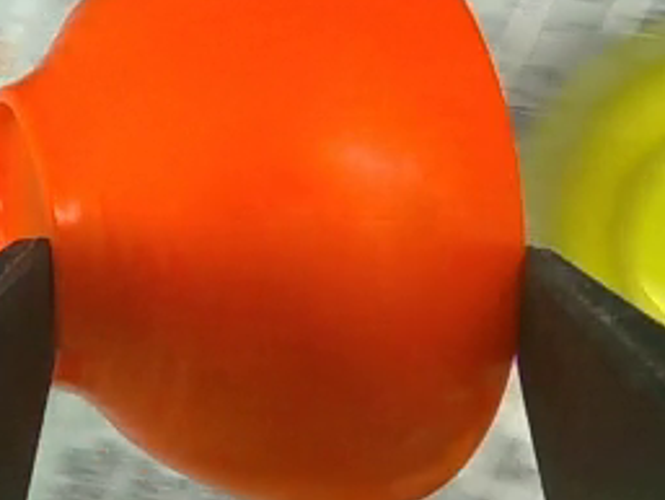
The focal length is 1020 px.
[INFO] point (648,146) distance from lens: 237 mm.
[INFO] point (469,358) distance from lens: 141 mm.
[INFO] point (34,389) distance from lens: 138 mm.
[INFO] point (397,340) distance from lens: 137 mm.
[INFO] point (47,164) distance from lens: 143 mm.
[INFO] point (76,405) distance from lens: 385 mm.
